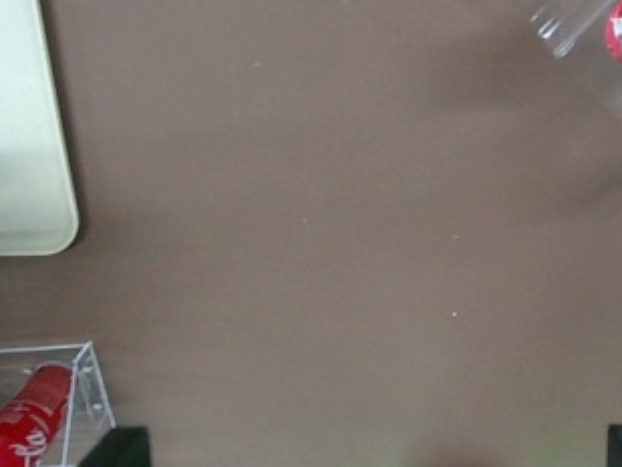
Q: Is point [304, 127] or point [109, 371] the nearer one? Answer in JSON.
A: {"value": "point [304, 127]"}
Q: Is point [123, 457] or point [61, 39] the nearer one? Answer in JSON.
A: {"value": "point [123, 457]"}
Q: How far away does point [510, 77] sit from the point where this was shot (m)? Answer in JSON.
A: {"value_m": 0.59}
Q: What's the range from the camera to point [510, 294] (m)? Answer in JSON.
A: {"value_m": 0.67}
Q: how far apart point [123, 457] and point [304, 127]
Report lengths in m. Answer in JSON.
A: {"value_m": 0.51}
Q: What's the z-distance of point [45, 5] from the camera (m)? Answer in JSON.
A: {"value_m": 0.62}
